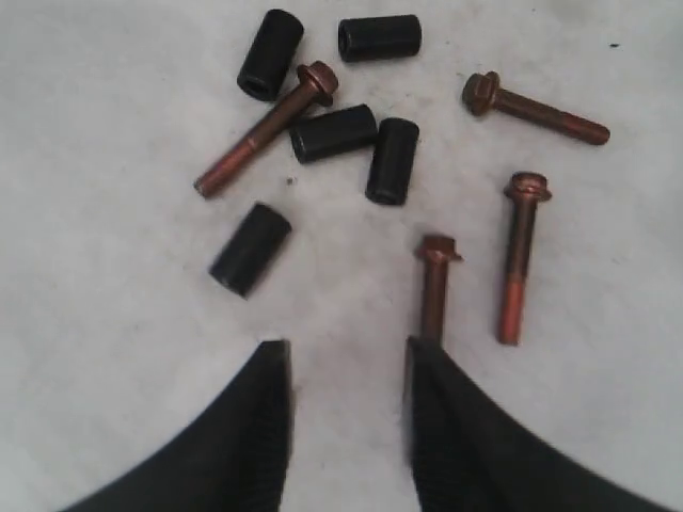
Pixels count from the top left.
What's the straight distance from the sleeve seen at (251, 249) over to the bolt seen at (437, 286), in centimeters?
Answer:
7.7 centimeters
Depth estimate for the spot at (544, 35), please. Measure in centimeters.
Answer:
25.7 centimeters
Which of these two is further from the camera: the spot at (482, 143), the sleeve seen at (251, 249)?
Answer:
the spot at (482, 143)
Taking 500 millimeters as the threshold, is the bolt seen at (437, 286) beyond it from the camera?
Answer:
no
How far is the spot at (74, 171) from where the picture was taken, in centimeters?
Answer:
20.2 centimeters
